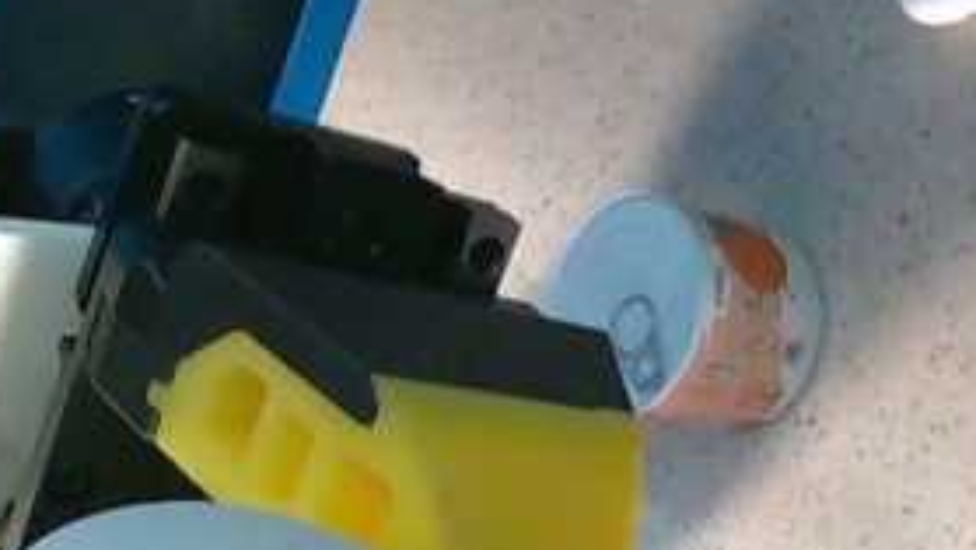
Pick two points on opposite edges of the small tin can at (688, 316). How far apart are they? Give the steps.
Actual size ≈ 9.5 cm
Opposite edges: (550, 273), (817, 357)
Apparent size = √((817 - 550)² + (357 - 273)²) = 280 px
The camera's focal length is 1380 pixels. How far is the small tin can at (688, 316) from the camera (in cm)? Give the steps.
Distance from the camera = focal length × actual size / apparent size = 1380 × 9.5 / 280 = 46.8 cm
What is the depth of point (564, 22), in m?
0.596
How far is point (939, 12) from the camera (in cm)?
43.6
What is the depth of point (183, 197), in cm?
18.7
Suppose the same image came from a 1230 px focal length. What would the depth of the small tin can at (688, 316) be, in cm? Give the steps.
Distance from the camera = focal length × actual size / apparent size = 1230 × 9.5 / 280 = 41.7 cm
